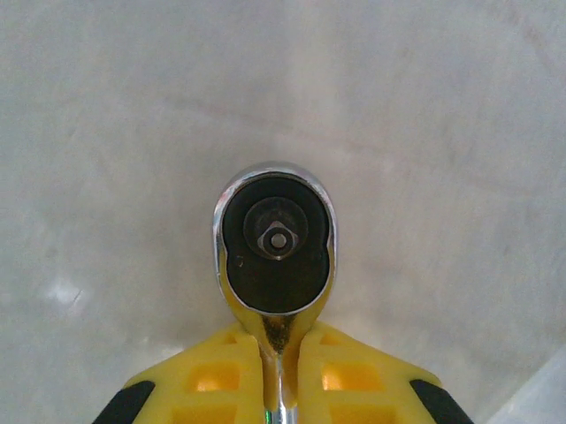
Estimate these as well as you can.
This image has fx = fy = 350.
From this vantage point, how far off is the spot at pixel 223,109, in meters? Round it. Roughly 0.08m.
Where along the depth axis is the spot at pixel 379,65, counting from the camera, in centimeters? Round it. Approximately 9cm.
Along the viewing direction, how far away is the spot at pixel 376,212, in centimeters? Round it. Roughly 9cm from the viewpoint.
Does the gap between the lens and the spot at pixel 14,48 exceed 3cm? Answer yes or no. Yes.
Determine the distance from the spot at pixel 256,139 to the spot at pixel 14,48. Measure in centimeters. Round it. It's about 6cm.
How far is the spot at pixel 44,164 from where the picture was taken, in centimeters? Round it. 8cm from the camera.
